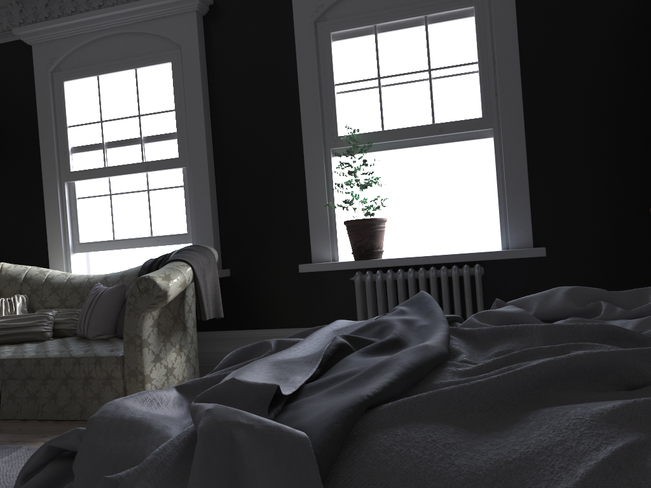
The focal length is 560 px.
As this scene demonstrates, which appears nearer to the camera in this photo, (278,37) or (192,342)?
(192,342)

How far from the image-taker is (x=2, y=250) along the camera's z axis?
603 cm

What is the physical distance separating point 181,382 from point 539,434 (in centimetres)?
350

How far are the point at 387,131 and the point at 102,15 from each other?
297 cm

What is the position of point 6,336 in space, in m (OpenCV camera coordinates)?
(-2.57, 0.65, 4.54)

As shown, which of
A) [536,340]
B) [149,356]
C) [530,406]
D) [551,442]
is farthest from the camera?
[149,356]

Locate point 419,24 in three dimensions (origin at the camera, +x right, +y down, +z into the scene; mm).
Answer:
(790, -1933, 4719)

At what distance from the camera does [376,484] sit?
0.88 metres

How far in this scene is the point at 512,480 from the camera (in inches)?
33.6

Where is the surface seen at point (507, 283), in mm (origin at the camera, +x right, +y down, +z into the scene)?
(1503, 236, 4668)

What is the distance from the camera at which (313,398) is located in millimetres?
1192

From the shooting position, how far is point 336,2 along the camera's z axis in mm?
4891

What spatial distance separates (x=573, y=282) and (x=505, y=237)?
65 centimetres

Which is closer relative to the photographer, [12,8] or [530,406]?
[530,406]

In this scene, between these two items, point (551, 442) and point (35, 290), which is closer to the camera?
point (551, 442)

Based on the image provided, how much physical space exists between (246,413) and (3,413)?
12.6 ft

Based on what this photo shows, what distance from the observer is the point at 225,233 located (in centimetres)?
533

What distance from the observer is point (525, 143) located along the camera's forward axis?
4.47 metres

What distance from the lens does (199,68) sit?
17.1 feet

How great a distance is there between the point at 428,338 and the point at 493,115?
11.1 feet

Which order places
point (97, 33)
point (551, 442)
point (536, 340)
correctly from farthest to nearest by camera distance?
point (97, 33), point (536, 340), point (551, 442)

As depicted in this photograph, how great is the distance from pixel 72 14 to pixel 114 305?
10.5 feet

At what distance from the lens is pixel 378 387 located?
1.11 m
